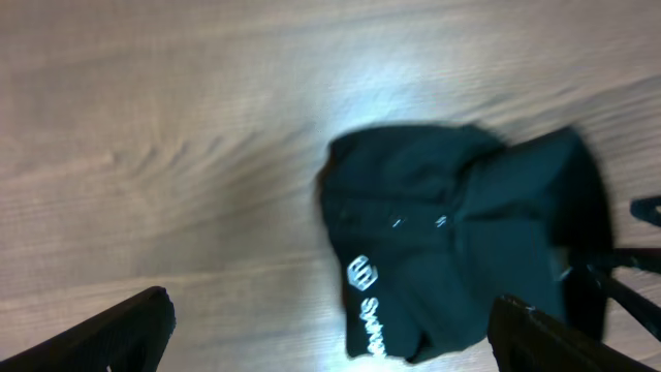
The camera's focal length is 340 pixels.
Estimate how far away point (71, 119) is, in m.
0.30
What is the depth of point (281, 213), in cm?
31.9
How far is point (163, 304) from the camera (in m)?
0.09
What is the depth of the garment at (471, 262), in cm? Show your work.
Real span ≈ 16.9 cm
Opposite edges: (454, 127), (481, 337)
Span in the image = sqrt((481 - 454)^2 + (337 - 127)^2) = 212 px
Depth = focal length * real span / span in the image = 340 * 16.9 / 212 = 27.1 cm
